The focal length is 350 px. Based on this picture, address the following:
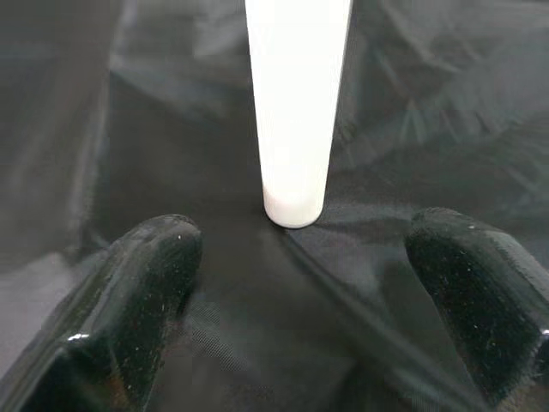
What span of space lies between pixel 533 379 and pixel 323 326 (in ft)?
0.175

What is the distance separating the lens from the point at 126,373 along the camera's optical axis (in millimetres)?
63

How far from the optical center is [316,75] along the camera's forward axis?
0.305 ft

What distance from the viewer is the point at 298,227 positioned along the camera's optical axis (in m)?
0.131

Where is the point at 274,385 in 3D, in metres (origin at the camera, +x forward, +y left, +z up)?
(0.092, 0.001, -0.048)

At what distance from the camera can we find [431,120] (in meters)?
0.182

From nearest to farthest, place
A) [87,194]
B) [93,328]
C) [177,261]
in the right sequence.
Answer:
[93,328], [177,261], [87,194]

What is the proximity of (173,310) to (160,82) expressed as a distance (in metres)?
0.159

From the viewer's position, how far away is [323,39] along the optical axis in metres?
0.087

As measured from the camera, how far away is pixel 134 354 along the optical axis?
0.213 ft

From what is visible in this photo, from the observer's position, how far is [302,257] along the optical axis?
12.2 cm

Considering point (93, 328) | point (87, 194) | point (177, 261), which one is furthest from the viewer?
point (87, 194)

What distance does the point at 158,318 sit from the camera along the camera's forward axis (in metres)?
0.073

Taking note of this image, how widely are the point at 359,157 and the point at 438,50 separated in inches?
4.82

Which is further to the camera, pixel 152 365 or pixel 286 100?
pixel 286 100

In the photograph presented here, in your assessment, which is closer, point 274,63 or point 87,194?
point 274,63

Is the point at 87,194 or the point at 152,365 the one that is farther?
the point at 87,194

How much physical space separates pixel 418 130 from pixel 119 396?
0.548ft

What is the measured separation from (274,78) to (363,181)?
2.63 inches

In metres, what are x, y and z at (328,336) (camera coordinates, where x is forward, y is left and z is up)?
(0.102, -0.015, -0.038)

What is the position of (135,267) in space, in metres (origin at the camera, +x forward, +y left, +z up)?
(0.069, 0.028, -0.012)

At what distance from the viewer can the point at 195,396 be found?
0.295 ft

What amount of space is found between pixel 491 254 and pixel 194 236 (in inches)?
2.73
